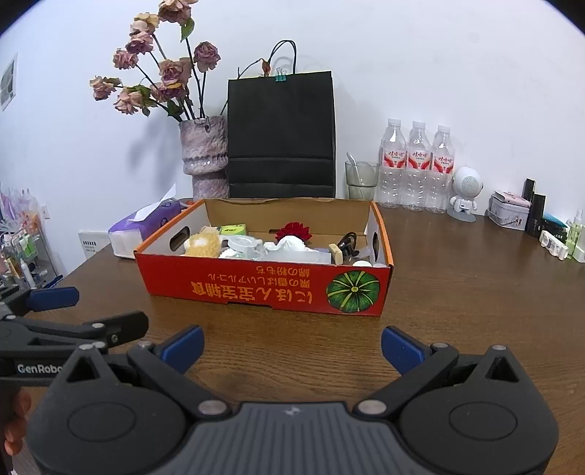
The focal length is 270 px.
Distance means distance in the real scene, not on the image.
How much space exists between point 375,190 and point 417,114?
0.23 metres

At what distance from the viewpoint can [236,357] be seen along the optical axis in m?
0.27

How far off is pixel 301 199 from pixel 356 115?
1.043 feet

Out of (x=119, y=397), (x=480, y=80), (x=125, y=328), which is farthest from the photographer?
(x=480, y=80)

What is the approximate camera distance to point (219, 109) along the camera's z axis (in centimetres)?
66.1

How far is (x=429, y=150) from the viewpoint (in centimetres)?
55.7

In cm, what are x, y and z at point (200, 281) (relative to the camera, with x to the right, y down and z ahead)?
(-11.7, 2.4, 32.4)

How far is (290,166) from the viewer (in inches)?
23.35

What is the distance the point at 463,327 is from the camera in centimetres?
28.1

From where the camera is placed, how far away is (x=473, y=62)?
43.1 cm

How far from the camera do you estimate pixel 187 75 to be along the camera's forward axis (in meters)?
0.46

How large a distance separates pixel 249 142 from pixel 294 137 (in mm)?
109

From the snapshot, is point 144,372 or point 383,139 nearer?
point 144,372

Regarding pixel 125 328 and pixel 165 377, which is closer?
pixel 165 377

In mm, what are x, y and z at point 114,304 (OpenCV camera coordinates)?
(-271, 63, 340)

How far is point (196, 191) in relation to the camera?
68.7 cm

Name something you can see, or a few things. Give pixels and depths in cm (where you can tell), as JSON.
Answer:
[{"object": "tape roll", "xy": [241, 242], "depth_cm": 36.4}, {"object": "dark cable", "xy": [348, 240]}]

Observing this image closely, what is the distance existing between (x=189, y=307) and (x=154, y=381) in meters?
0.29
